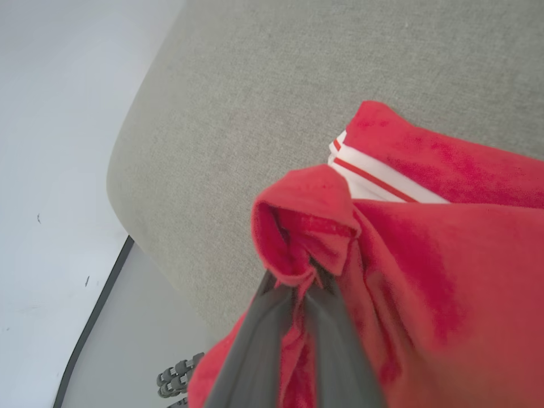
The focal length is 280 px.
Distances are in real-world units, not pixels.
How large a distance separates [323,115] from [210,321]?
213 mm

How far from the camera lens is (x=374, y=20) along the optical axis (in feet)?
0.722

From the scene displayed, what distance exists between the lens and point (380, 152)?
0.173 meters

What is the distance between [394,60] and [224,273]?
0.747ft

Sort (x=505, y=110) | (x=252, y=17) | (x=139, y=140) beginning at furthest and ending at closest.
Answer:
(x=139, y=140), (x=252, y=17), (x=505, y=110)

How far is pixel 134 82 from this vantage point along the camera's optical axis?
0.830m

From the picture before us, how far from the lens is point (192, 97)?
0.349m

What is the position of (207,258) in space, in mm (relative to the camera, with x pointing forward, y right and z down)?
(283, -63, 54)

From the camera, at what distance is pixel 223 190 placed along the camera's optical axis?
28.0 cm

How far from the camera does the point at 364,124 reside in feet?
0.632

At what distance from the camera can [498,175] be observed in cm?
14.2

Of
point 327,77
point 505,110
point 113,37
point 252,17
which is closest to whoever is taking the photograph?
point 505,110

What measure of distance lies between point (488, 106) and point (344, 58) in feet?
0.387

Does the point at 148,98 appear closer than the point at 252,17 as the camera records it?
No

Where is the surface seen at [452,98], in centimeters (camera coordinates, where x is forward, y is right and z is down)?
(16.7, 11.4, -6.7)

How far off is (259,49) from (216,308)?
26.7cm

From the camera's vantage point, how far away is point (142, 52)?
82.5cm

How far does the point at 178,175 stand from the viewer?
334mm

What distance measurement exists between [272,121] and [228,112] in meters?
0.066

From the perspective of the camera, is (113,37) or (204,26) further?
(113,37)

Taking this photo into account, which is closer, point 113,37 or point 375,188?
point 375,188

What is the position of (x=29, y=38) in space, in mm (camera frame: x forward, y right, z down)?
(572, -485, -332)

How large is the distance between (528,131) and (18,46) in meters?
0.807
